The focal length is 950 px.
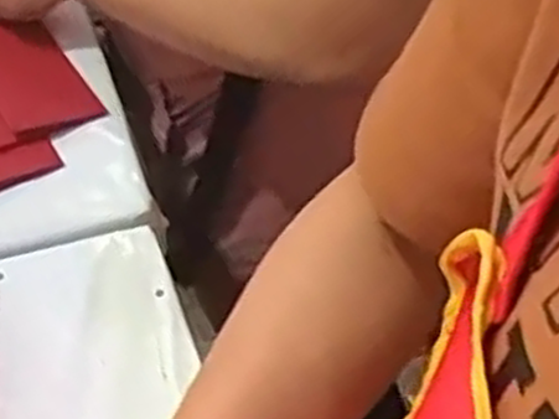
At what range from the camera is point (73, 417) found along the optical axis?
1.675ft

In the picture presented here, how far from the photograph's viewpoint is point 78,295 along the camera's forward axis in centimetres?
56.4

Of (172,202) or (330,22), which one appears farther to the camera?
(172,202)

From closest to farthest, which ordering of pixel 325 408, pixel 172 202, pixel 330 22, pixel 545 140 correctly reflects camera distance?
pixel 545 140
pixel 325 408
pixel 330 22
pixel 172 202

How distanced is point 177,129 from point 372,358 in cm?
39.3

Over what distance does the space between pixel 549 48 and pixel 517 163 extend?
0.026 meters

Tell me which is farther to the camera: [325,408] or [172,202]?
[172,202]

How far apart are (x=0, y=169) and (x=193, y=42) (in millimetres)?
152

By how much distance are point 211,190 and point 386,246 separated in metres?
0.387

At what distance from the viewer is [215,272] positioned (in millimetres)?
784

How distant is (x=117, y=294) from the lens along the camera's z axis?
56.3 centimetres

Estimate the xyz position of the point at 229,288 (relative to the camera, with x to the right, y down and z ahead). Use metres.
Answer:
(-0.041, 0.065, 0.783)

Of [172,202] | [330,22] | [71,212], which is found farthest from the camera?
[172,202]

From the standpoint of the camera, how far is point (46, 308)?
0.555m

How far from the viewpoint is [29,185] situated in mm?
605

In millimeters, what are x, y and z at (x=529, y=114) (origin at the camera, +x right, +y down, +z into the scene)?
(57, -22, 235)

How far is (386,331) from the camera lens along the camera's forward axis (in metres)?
0.369

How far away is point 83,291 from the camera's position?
566 millimetres

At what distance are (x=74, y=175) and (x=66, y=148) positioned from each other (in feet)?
0.078

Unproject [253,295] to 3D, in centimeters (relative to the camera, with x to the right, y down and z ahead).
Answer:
(-1.1, 3.4, 38.1)

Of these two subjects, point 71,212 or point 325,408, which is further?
point 71,212

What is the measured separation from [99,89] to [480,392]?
51.3cm

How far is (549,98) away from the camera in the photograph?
9.09 inches
